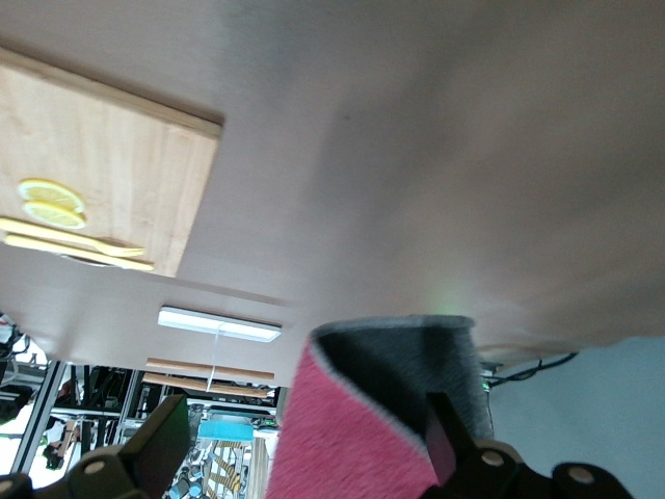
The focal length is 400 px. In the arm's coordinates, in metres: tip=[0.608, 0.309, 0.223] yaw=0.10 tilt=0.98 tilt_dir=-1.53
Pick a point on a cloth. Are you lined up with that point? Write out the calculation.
Cloth: pixel (358, 426)
Where the gripper would land if lowered straight down: (342, 44)
Error right in the picture ≈ 0.024 m
Error up in the picture ≈ -0.050 m
Picture right, in the arm's axes = (cos(yaw), sin(yaw)) = (cos(0.10), sin(0.10)) = (0.995, 0.100)
Picture up, in the arm's axes = (-sin(yaw), cos(yaw)) = (-0.100, 0.995)
Move = error right * picture right + error up * picture up = 0.024 * (0.995, 0.100) + (-0.050) * (-0.100, 0.995) = (0.029, -0.047) m
Target = tip + move = (0.608, 0.309) + (0.029, -0.047) = (0.637, 0.262) m
Distance to move = sqrt(0.029^2 + (-0.047)^2) = 0.055 m
Lined up (within 0.02 m)? 0.055 >= 0.02, so no
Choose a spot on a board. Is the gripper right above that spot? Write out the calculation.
Board: pixel (95, 199)
Where the gripper would land if lowered straight down: (342, 44)
Error right in the picture ≈ -0.255 m
Error up in the picture ≈ -0.172 m
Picture right, in the arm's axes = (cos(yaw), sin(yaw)) = (cos(0.10), sin(0.10)) = (0.995, 0.100)
Picture up, in the arm's axes = (-sin(yaw), cos(yaw)) = (-0.100, 0.995)
Move = error right * picture right + error up * picture up = -0.255 * (0.995, 0.100) + (-0.172) * (-0.100, 0.995) = (-0.237, -0.197) m
Target = tip + move = (0.608, 0.309) + (-0.237, -0.197) = (0.371, 0.112) m
Distance to move = sqrt((-0.237)^2 + (-0.197)^2) = 0.308 m
Lined up (within 0.02 m)? 0.308 >= 0.02, so no
